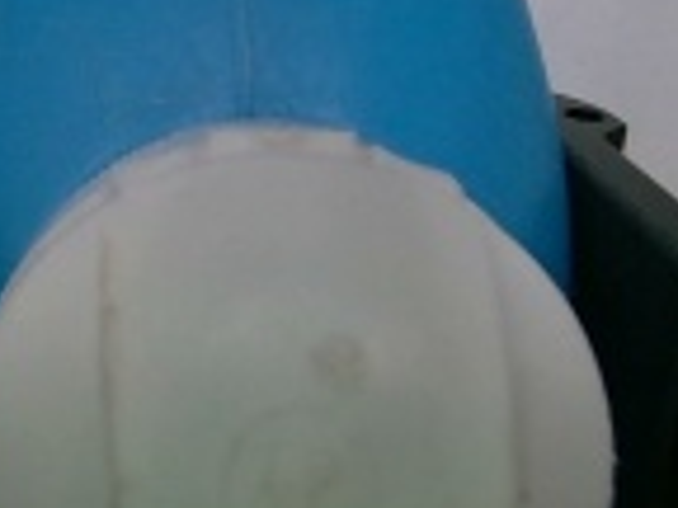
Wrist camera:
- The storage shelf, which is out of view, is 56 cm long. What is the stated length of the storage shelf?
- The stated length of the storage shelf is 56 cm.
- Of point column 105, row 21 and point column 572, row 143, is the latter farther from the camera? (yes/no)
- yes
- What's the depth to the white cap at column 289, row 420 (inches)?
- 2.4 inches
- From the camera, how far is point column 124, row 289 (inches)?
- 2.4 inches
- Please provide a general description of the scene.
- The photo is a blurry close-up of a rounded, whitish plastic piece resembling a cap or lid, in front of a smooth blue object. A dark part with a small protruding tab is visible on the right, against a pale background.
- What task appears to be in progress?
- Possibly handling or approaching a blue object; the exact task is unclear.
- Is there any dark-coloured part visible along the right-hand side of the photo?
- Yes, there is.
